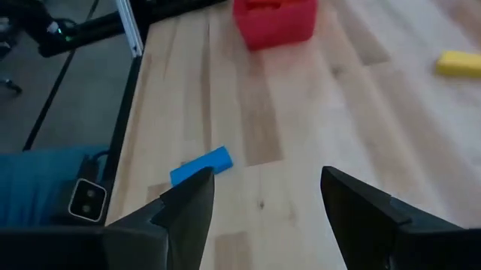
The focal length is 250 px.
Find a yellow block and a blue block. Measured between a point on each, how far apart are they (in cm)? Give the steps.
Yellow block: pixel (458, 63), depth: about 28.1 cm
Blue block: pixel (216, 160), depth: about 29.2 cm
Difference across the image: about 30.4 cm
Depth difference = 29.2 - 28.1 = 1.1 cm
Distance = sqrt(difference across the image^2 + depth difference^2) = sqrt(30.4^2 + 1.1^2) = 30.4 cm
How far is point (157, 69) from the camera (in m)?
0.450
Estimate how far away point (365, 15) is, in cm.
39.0
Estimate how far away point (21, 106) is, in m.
1.934
